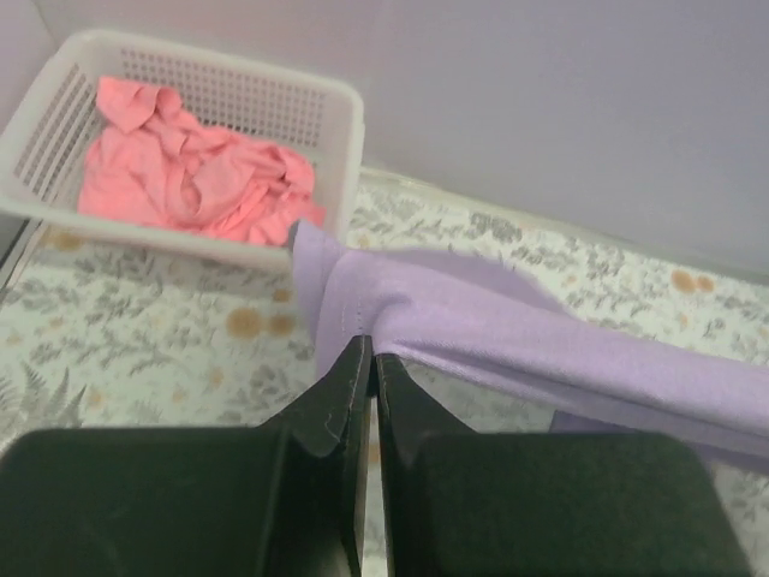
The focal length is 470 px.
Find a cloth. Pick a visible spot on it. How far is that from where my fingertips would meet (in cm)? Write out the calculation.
Where the fingertips would meet: at (370, 350), depth ≈ 14.9 cm
Cloth: at (166, 171), depth ≈ 56.2 cm
Ahead = object depth - fingertip depth = 56.2 - 14.9 = 41.3 cm
Right of the fingertips ≈ -24.9 cm
Down from the fingertips ≈ -16.4 cm
Total distance = √(ahead² + right² + down²) = √(41.3² + (-24.9)² + (-16.4)²) = 50.9 cm
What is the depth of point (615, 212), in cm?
68.1
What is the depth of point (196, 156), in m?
0.580
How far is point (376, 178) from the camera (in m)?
0.668
